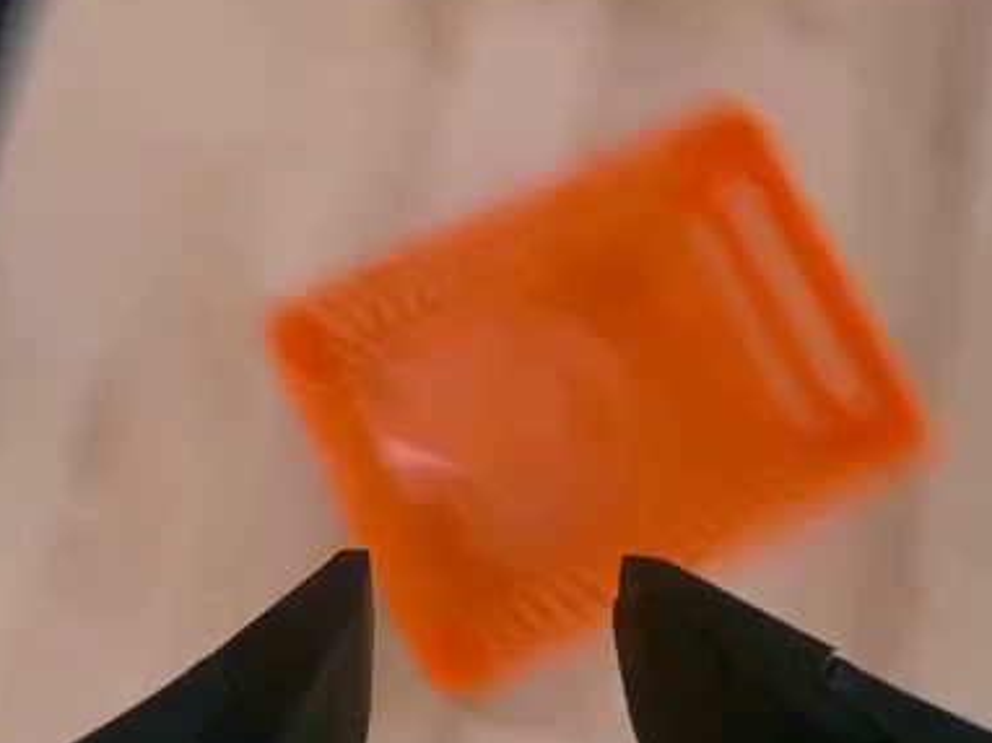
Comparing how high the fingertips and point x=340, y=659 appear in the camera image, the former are higher.
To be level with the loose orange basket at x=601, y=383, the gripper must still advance 17.1 centimetres.
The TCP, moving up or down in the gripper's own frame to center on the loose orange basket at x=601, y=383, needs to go 2.5 centimetres down.
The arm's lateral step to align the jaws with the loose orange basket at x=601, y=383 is 4.6 centimetres to the right.
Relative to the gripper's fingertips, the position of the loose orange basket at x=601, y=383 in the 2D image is higher.
